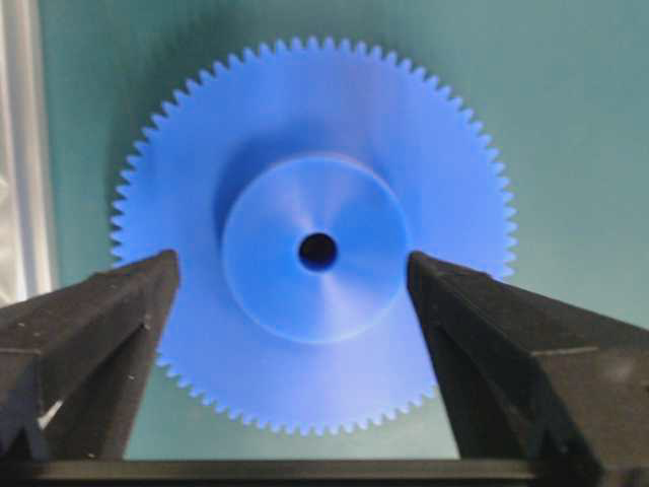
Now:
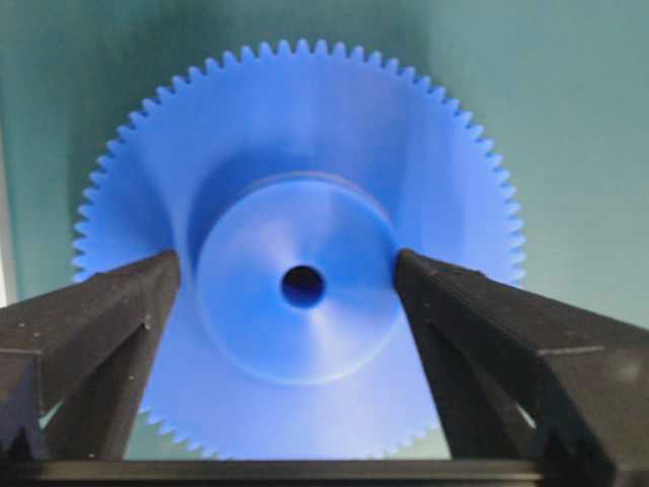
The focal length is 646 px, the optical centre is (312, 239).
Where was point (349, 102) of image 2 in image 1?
[357, 91]
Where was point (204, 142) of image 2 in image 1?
[229, 127]
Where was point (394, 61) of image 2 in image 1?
[393, 54]
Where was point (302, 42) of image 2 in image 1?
[312, 38]
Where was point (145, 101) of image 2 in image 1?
[176, 93]
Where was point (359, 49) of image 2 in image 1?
[362, 44]
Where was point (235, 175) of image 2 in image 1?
[257, 155]
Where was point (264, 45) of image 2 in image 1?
[279, 42]
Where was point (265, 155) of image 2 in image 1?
[284, 137]
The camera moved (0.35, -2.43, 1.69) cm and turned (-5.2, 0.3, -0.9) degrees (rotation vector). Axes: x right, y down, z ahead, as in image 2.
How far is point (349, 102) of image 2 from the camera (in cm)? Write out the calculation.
In image 1: (357, 91)
Lens distortion: small
Corrected for the turn = (357, 91) rotated by (5.2, -0.3, 0.9) degrees = (358, 29)
Parallax in y = 29 − 102 = -73 px
Pixels from centre = 29 − 239 = -210 px
Depth = (focal length × move down − pixels from centre × move ahead) ÷ parallax = (646 × (-2.43) − (-210) × 1.69) ÷ (-73) = (-1569.78 − (-354.9)) ÷ (-73) = -1214.88 ÷ (-73) = 16.6 cm
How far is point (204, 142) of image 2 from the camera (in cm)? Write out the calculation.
In image 1: (229, 127)
Lens distortion: small
Corrected for the turn = (229, 127) rotated by (5.2, -0.3, 0.9) degrees = (226, 64)
Parallax in y = 64 − 142 = -78 px
Pixels from centre = 64 − 239 = -175 px
Depth = (focal length × move down − pixels from centre × move ahead) ÷ parallax = (646 × (-2.43) − (-175) × 1.69) ÷ (-78) = (-1569.78 − (-295.75)) ÷ (-78) = -1274.03 ÷ (-78) = 16.3 cm
